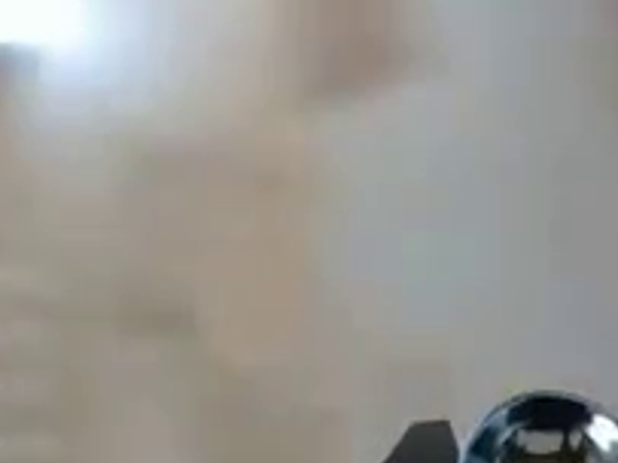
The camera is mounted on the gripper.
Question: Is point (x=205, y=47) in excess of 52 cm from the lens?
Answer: no

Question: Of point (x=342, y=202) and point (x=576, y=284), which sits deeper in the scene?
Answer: point (x=342, y=202)

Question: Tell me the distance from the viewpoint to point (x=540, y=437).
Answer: 9.7 cm

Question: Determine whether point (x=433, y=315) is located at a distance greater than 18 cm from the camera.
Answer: yes

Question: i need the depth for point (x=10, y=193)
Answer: 38.5 cm

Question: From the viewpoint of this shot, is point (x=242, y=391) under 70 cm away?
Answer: yes

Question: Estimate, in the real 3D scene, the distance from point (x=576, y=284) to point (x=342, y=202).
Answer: 7.8 cm

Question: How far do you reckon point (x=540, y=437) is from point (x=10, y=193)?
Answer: 31.9 cm

